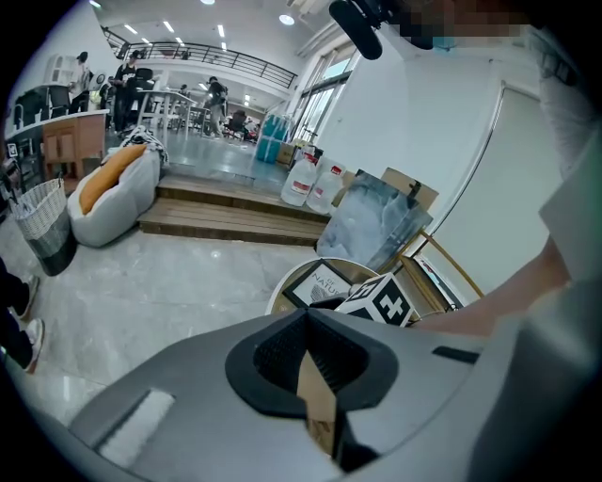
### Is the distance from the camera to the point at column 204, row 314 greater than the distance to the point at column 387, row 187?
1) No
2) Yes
1

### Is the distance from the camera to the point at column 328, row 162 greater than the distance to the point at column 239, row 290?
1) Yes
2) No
1

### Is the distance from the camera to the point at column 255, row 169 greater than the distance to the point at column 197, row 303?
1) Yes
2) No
1

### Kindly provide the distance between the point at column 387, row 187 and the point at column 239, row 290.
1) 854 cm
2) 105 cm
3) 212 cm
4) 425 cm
2

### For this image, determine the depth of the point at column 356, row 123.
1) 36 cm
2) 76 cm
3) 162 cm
3

